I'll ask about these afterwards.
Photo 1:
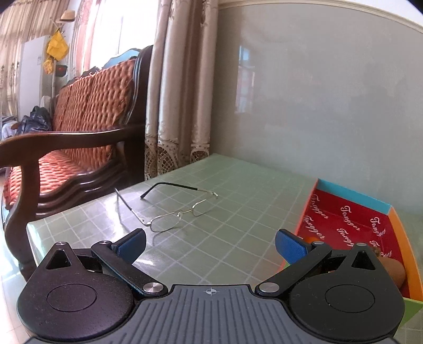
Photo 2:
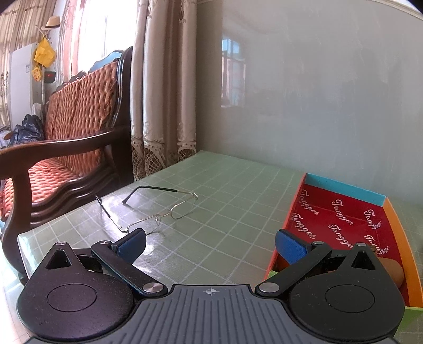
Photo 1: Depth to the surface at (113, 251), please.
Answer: Around 90 millimetres
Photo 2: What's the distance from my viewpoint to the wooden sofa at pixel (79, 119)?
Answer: Around 814 millimetres
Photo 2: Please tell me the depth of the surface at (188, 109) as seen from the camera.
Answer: Around 586 millimetres
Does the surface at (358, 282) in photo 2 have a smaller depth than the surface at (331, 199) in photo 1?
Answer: Yes
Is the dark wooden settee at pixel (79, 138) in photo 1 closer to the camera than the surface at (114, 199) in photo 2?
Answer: No
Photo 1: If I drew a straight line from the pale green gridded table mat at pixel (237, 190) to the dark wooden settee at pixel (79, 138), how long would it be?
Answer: Around 478 millimetres
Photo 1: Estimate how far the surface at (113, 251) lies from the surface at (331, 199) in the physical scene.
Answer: Around 370 millimetres
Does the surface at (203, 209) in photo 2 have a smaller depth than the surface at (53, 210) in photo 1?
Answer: Yes
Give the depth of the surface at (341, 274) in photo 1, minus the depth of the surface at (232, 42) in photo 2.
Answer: -435 millimetres
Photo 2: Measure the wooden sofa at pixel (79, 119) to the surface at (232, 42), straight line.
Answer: Around 813 millimetres
